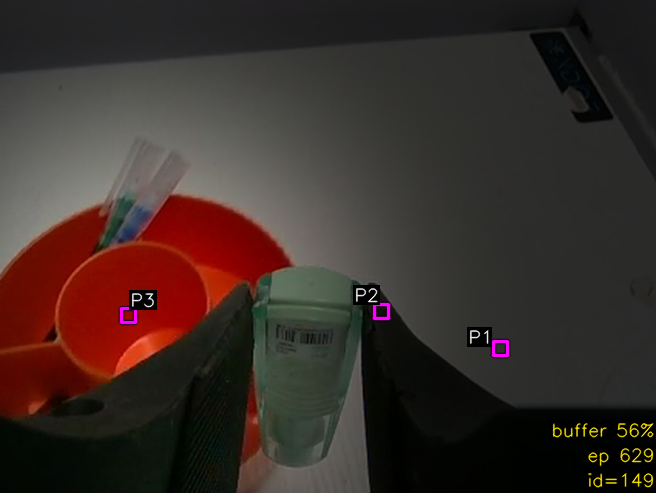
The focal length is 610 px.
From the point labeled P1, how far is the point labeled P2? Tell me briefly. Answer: It's about 28.2 cm.
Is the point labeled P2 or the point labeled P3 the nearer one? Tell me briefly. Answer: It looks like the point labeled P2 is nearer.
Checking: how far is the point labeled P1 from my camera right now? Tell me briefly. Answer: Close to 38.1 cm.
